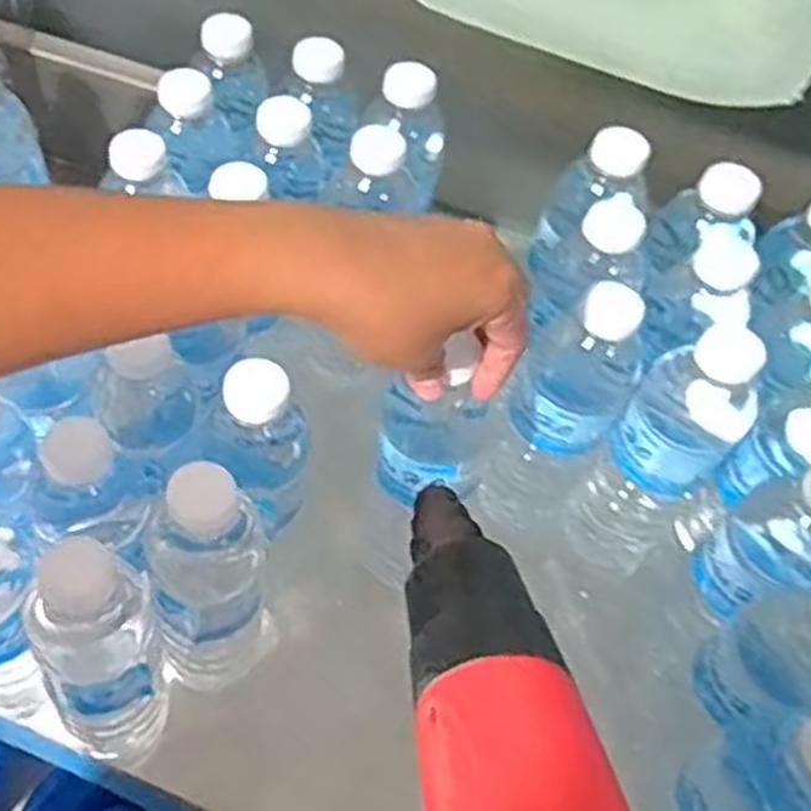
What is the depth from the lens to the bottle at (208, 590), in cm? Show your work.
Edges: (192, 461), (229, 684)
Real size across the line of sight ≈ 11.8 cm
Size in the image = √((229 - 192)² + (684 - 461)²) = 226 px
Focal length ≈ 960 px
Distance from the camera = focal length · real size / size in the image = 960 · 11.8 / 226 = 50.1 cm
